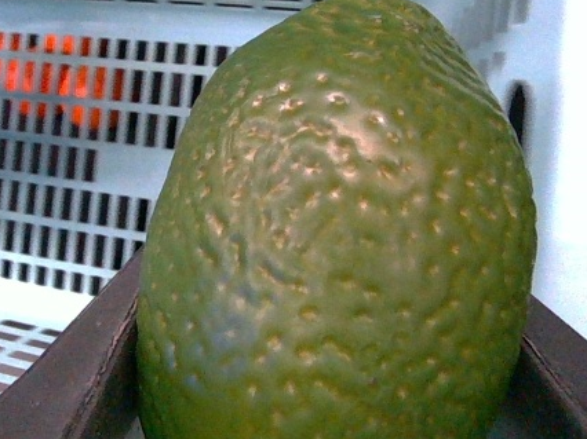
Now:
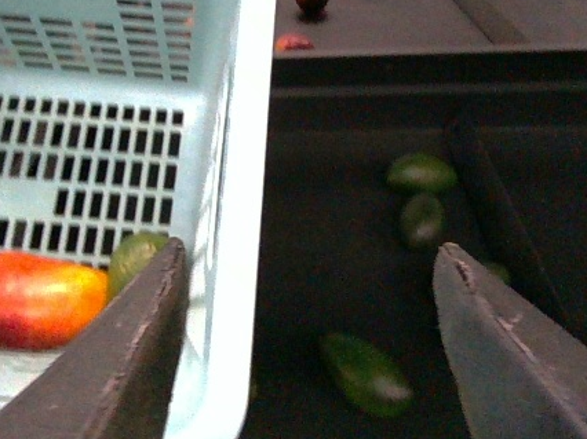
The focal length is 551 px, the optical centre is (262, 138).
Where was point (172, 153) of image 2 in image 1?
hidden
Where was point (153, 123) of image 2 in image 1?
hidden
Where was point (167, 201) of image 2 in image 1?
hidden
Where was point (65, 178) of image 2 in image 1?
hidden
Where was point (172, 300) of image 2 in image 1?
on the gripper
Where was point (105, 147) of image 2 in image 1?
hidden
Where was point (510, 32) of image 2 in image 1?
out of view
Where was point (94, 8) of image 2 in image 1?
out of view
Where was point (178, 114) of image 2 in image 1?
hidden
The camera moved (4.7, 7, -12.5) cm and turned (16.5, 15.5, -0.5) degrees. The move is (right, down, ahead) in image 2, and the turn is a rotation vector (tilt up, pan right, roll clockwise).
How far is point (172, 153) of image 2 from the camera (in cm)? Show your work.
Match in image 1: hidden, so can't triangulate
Depth ≈ 45.0 cm
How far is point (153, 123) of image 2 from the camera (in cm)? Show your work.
Match in image 1: hidden, so can't triangulate
Depth ≈ 44.9 cm
